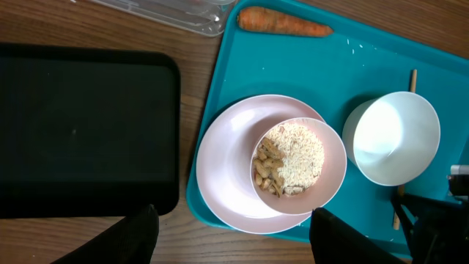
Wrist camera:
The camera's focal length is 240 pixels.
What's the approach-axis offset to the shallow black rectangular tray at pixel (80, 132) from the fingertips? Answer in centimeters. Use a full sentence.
The approach depth from the fingertips to the shallow black rectangular tray at pixel (80, 132) is about 19.0 cm.
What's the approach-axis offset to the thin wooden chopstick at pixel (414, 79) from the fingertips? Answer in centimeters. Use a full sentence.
The approach depth from the fingertips to the thin wooden chopstick at pixel (414, 79) is about 26.2 cm.
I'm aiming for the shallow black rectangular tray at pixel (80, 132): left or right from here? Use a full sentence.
The shallow black rectangular tray at pixel (80, 132) is positioned to the gripper's left.
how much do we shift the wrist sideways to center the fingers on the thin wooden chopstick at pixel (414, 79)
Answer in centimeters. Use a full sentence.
The TCP must translate sideways to align with the thin wooden chopstick at pixel (414, 79), by 25.3 cm to the right.
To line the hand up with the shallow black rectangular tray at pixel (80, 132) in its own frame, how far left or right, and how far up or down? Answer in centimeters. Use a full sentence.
To center the shallow black rectangular tray at pixel (80, 132) on the tool axis, the gripper moves 18.9 cm to the left and 5.5 cm down.
